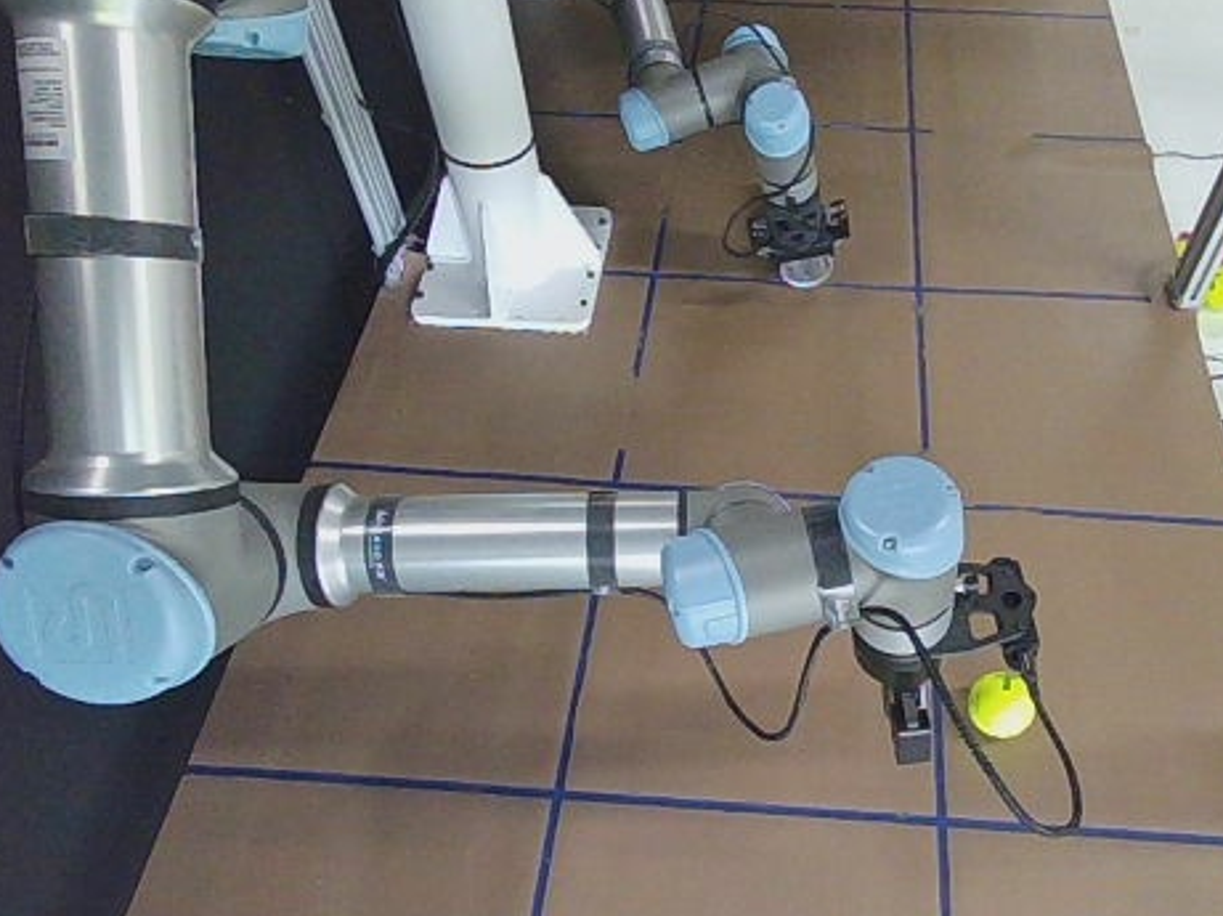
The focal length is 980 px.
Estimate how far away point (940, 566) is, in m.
0.609
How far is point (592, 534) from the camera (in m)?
0.729
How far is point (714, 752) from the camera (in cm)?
104.8
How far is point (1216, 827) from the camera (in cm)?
100.4
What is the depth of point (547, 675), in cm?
110.1
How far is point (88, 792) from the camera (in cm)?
103.4
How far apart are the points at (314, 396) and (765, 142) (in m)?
0.772
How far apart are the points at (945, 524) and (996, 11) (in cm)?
170.6
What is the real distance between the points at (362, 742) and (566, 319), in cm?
65.3
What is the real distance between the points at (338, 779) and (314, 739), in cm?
5.6
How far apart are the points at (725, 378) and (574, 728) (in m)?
0.538
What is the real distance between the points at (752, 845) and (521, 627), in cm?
36.5
